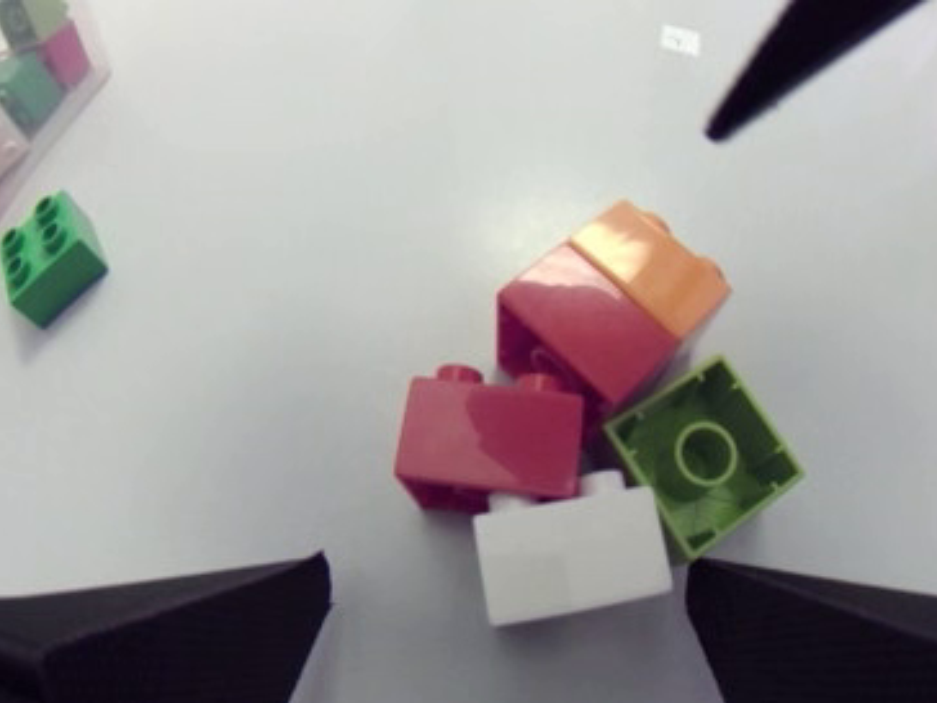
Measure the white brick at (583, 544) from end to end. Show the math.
Physical size ≈ 3.2 cm
Edges: (479, 567), (663, 528)
Size in pixels = √((663 − 479)² + (567 − 528)²) = 188 px
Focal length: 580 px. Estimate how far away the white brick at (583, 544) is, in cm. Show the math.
Distance from the camera = focal length × physical size / size in pixels = 580 × 3.2 / 188 = 9.9 cm
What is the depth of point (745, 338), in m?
0.143
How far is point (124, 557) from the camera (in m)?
0.124
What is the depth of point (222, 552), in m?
0.125
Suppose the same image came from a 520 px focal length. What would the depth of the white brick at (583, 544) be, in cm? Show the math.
Distance from the camera = focal length × physical size / size in pixels = 520 × 3.2 / 188 = 8.9 cm
